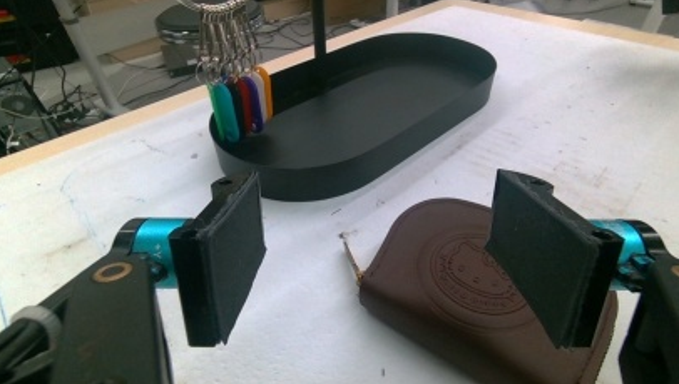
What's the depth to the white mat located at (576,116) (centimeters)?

around 32.8 centimeters

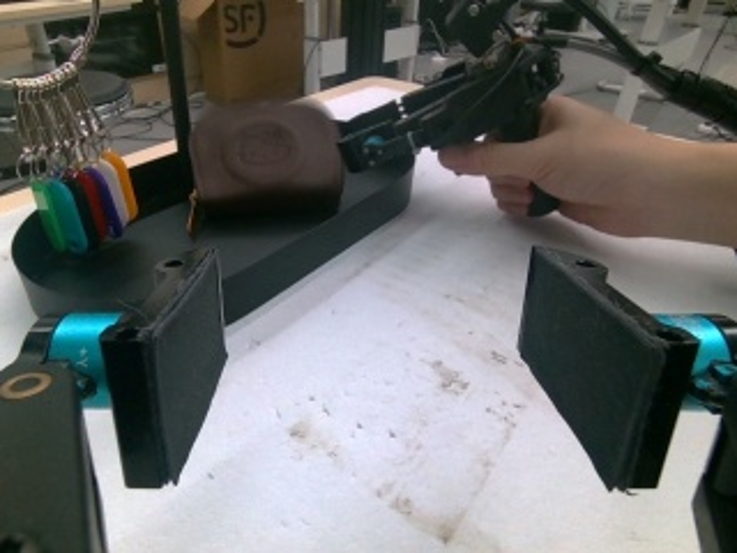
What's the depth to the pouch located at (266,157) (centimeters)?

around 32.5 centimeters

